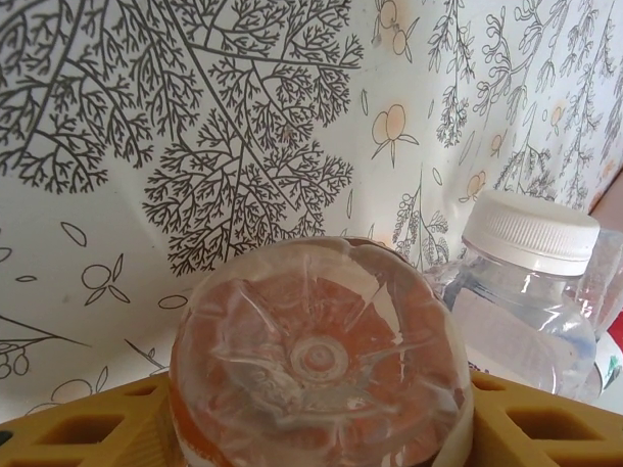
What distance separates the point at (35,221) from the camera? 7.3 cm.
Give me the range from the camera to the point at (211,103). 8.6 cm.
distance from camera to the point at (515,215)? 12.8 cm.
